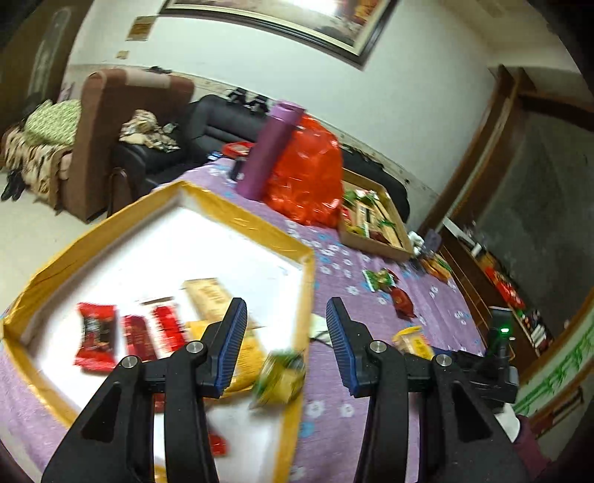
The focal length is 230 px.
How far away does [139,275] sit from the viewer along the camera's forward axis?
20.2cm

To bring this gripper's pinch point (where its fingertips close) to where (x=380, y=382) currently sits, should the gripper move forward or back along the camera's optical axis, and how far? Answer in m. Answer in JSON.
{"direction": "back", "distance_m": 0.073}

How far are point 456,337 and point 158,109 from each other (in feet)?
6.01

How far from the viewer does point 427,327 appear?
1.246ft

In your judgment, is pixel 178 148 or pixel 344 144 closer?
pixel 178 148

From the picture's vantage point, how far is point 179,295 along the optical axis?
0.21 m

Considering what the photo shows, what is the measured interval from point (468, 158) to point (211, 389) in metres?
2.07

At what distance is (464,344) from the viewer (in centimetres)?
37.9

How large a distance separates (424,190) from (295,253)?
77.06 inches

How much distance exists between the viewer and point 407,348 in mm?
266

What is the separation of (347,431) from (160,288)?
24.1cm

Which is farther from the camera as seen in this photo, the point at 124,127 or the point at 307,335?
the point at 124,127

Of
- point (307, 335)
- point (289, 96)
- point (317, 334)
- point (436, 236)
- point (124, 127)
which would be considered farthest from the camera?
point (289, 96)

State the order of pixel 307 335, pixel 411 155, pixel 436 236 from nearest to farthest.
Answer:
pixel 307 335 → pixel 436 236 → pixel 411 155

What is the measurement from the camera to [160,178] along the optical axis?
1.07m

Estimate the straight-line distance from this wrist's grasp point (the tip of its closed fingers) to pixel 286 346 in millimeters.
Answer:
122

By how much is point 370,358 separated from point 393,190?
1793mm

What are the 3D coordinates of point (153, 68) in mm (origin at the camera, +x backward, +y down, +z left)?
(-937, -1109, 837)

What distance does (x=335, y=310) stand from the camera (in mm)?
105

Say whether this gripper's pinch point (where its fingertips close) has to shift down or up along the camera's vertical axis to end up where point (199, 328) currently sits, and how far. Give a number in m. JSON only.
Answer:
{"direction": "down", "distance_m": 0.037}

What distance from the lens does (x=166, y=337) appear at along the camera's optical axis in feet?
0.52

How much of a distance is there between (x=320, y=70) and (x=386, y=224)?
58.77 inches

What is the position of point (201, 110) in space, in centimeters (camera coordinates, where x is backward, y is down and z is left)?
(-133.9, -94.2, 59.7)

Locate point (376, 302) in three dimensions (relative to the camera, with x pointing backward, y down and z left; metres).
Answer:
(-0.378, 0.105, -0.162)

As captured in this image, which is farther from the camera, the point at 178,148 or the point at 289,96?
the point at 289,96

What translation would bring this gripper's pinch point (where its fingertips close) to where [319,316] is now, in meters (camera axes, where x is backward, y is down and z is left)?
(-0.139, 0.054, -0.041)

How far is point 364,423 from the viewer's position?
0.18m
